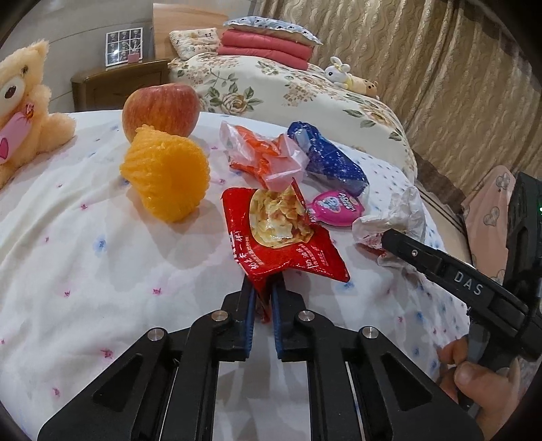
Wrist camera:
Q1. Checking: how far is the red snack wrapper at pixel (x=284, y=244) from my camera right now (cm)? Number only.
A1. 11.2

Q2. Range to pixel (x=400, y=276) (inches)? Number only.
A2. 6.3

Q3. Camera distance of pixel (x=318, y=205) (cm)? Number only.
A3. 18.7

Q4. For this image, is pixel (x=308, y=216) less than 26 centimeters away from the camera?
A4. Yes.

